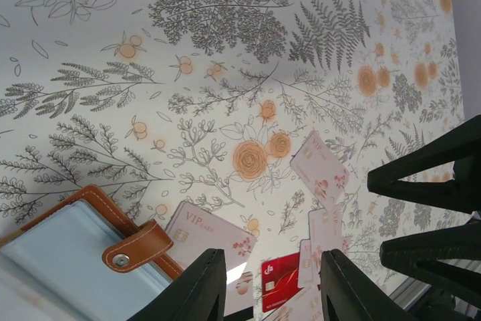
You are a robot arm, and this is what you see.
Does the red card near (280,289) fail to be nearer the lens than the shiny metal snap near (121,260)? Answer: yes
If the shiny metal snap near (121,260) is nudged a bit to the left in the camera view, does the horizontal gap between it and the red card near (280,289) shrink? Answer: no
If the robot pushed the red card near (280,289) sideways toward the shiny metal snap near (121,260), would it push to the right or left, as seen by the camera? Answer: left
